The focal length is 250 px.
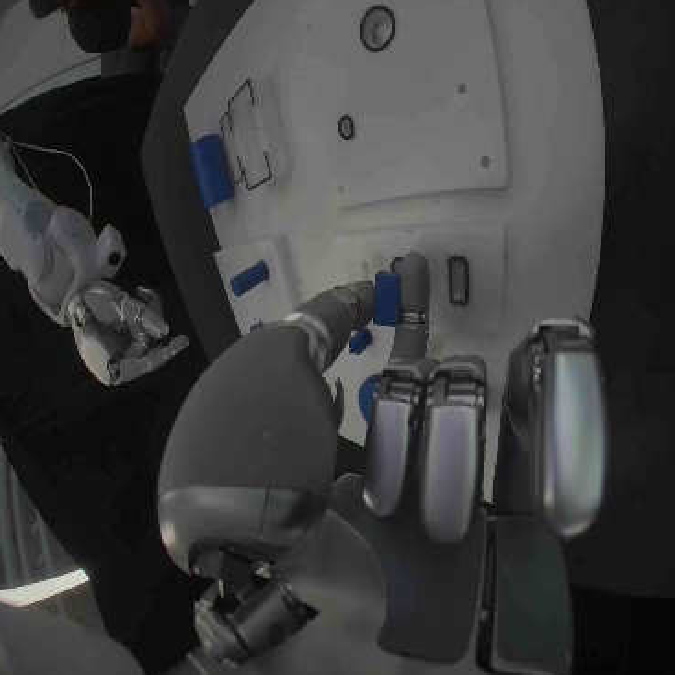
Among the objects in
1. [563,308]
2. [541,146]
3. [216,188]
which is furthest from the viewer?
[216,188]

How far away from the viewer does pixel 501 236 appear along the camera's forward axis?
10.3 centimetres

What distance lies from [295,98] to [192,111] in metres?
0.191

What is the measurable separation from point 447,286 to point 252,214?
19.9cm

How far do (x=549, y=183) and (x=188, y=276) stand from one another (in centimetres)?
59.4

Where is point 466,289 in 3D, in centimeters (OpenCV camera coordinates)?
(7.3, -2.2, 12.7)

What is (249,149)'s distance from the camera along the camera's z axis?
176 mm

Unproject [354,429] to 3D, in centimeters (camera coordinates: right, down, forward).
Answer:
(1.9, 8.9, 29.1)

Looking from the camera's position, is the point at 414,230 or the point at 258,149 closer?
the point at 414,230

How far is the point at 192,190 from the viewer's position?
323 millimetres

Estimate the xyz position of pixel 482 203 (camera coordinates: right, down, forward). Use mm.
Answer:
(76, -57, 108)

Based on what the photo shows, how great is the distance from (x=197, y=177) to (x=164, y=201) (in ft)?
1.059

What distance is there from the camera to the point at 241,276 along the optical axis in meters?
0.218

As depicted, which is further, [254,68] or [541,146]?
[254,68]

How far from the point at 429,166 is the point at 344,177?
57 mm

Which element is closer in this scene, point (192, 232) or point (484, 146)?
point (484, 146)

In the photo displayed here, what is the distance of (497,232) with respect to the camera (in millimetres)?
103

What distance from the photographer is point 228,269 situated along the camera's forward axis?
291mm

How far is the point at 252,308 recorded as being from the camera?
28.9 cm

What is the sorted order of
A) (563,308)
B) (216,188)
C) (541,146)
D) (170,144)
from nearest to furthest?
(541,146), (563,308), (216,188), (170,144)

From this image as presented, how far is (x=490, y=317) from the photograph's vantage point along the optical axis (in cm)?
12.4

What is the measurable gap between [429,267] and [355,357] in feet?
0.372

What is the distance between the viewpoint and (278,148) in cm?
16.8
